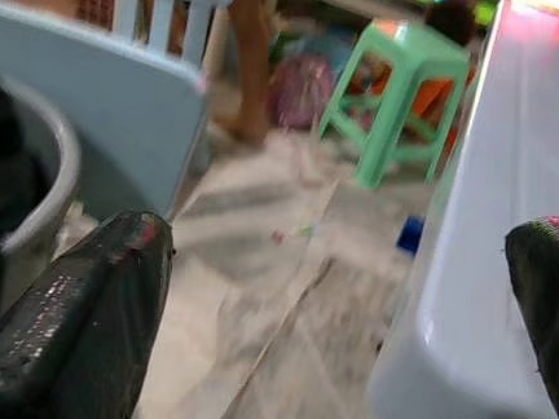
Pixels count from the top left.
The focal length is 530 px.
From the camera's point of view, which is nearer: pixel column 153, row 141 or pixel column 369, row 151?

Pixel column 153, row 141.

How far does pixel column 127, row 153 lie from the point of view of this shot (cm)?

53.0cm.

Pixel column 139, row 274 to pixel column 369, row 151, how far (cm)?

152.2cm.

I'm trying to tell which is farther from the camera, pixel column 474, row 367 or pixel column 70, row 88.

Pixel column 70, row 88.

